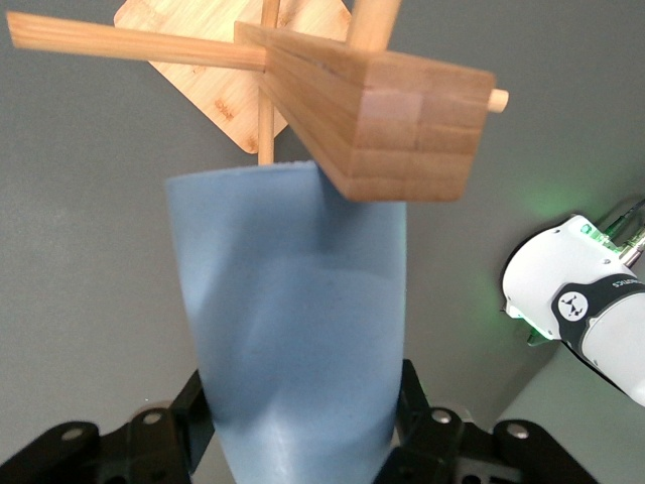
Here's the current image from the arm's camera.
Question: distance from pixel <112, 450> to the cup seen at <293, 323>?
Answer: Around 6.0 centimetres

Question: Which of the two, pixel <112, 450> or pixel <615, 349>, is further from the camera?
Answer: Pixel <615, 349>

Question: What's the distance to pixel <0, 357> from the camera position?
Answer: Around 44.5 centimetres

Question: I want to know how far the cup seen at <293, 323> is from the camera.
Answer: Around 10.8 centimetres

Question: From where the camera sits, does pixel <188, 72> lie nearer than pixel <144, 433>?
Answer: No

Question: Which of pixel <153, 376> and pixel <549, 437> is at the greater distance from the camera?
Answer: Pixel <153, 376>

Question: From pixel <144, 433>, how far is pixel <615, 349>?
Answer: Around 50.6 centimetres

